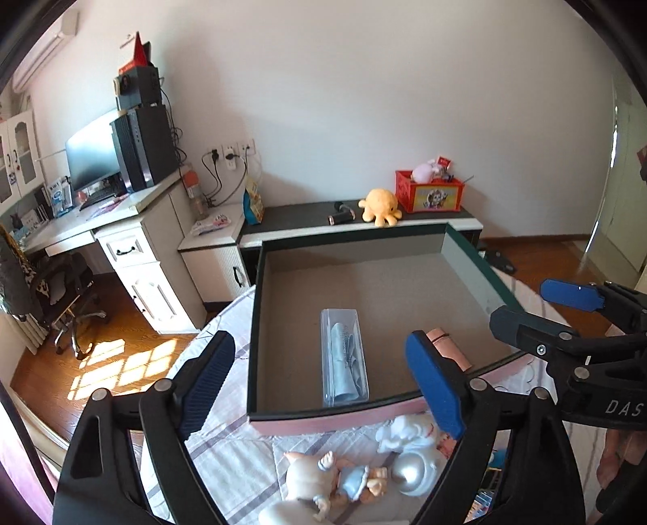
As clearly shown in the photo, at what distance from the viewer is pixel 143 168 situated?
81.9cm

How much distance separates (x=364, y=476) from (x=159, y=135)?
1305mm

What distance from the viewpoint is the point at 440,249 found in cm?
36.9

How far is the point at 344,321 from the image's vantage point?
211 millimetres

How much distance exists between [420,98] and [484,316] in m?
1.24

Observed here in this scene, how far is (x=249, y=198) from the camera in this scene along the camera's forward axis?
1104 millimetres

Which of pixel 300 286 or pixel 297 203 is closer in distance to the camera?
pixel 300 286

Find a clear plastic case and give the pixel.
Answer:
(344, 360)

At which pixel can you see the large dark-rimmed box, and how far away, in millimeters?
[253, 343], 208 millimeters

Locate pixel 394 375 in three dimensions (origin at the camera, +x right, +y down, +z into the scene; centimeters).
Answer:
(7.6, 10.8, 22.1)

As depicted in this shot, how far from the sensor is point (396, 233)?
0.35 m

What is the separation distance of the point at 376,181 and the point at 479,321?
3.807ft

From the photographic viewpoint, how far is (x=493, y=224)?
4.840ft

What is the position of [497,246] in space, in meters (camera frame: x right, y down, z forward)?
(1.378, -0.148, 1.552)

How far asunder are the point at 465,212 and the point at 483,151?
47.1cm

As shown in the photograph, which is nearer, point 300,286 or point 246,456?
point 246,456

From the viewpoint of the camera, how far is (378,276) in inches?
13.44

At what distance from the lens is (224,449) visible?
16.8cm

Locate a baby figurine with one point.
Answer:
[340,481]

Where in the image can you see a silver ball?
[415, 473]

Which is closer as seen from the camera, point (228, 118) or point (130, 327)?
point (228, 118)
